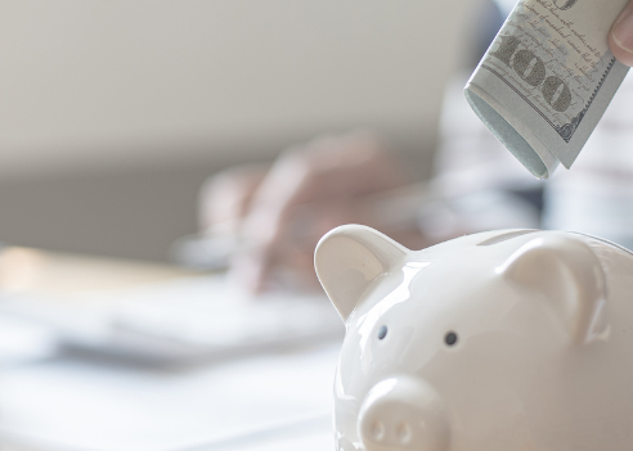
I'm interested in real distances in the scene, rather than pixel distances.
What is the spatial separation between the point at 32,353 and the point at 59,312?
0.21ft

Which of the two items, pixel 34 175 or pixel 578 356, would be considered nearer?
pixel 578 356

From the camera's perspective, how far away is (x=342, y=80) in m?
2.40

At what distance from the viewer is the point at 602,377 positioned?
45cm

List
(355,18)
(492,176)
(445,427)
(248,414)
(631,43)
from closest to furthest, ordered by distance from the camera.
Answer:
(445,427), (631,43), (248,414), (492,176), (355,18)

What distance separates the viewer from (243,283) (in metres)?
1.25

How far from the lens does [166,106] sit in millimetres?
2105

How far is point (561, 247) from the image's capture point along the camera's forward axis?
44 cm

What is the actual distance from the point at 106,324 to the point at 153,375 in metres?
0.08

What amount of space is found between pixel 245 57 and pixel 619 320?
1.81 m

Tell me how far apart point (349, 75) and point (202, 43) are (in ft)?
1.26

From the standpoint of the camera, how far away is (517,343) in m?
0.44

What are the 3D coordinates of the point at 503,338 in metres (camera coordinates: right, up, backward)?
(0.07, -0.04, -0.44)

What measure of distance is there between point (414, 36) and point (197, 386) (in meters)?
1.72

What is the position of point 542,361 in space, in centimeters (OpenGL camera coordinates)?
(8, -5, -44)

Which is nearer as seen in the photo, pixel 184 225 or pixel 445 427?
pixel 445 427

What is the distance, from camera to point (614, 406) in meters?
0.44

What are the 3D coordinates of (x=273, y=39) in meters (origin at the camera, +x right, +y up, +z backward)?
(-0.08, 0.35, -2.25)

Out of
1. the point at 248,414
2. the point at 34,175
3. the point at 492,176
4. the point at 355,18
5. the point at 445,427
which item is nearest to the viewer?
the point at 445,427

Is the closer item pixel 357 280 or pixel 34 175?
pixel 357 280

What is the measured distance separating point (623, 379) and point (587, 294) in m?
0.04

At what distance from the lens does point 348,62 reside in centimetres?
240

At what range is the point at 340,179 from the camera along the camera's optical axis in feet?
4.44
